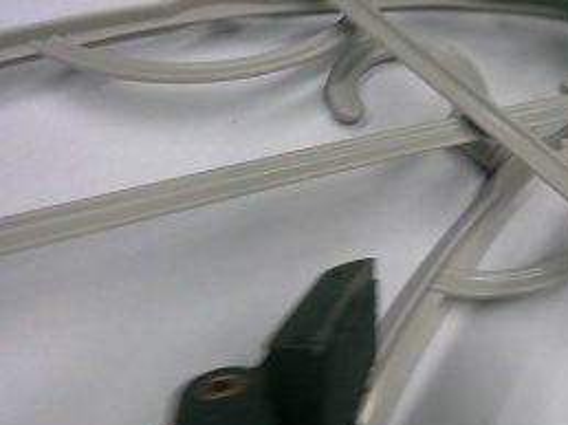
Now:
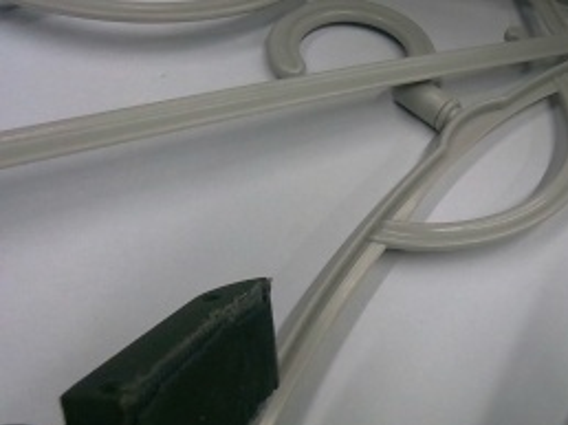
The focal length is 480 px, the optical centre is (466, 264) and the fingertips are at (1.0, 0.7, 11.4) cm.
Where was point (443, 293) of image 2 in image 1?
[496, 339]
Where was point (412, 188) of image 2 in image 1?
[469, 234]
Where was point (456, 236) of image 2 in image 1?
[509, 285]
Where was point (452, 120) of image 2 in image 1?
[505, 162]
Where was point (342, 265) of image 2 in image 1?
[408, 313]
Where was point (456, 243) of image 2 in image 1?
[509, 291]
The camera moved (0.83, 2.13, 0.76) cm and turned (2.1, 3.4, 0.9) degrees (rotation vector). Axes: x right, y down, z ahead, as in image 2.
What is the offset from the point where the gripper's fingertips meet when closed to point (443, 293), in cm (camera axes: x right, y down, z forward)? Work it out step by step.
Match in image 1: (496, 339)
Lens distortion: small
Corrected for the turn = (496, 339) rotated by (-2.1, -3.4, -0.9) degrees = (469, 357)
Parallax in y = 357 - 293 = 64 px
Pixels from centre = 357 - 264 = 93 px
Depth = (focal length · move down - pixels from centre · move ahead) / parallax = (480 · 2.13 - 93 · 0.76) / 64 = (1022.4 - 70.68) / 64 = 951.72 / 64 = 14.9 cm
Right of the camera = (x - centre x) · depth / focal length = (443 - 466) · 14.9 / 480 = -0.7 cm
Down from the camera = (y - centre y) · depth / focal length = (293 - 264) · 14.9 / 480 = 0.9 cm
From the fingertips = (right, down, depth) - fingertips = (-0.7, 0.9, 14.9) - (1.0, 0.7, 11.4) = (-1.7, 0.2, 3.5) cm
Would closing now pinch that exact spot? no
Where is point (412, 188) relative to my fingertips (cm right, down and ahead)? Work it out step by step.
Match in image 1: (469, 234)
Lens distortion: small
Corrected for the turn = (469, 234) rotated by (-2.1, -3.4, -0.9) degrees = (440, 252)
Parallax in y = 252 - 188 = 64 px
Pixels from centre = 252 - 264 = -12 px
Depth = (focal length · move down - pixels from centre · move ahead) / parallax = (480 · 2.13 - (-12) · 0.76) / 64 = (1022.4 - (-9.12)) / 64 = 1031.52 / 64 = 16.1 cm
Right of the camera = (x - centre x) · depth / focal length = (412 - 466) · 16.1 / 480 = -1.8 cm
Down from the camera = (y - centre y) · depth / focal length = (188 - 264) · 16.1 / 480 = -2.5 cm
From the fingertips = (right, down, depth) - fingertips = (-1.8, -2.5, 16.1) - (1.0, 0.7, 11.4) = (-2.8, -3.2, 4.7) cm
Would closing now pinch that exact spot? no
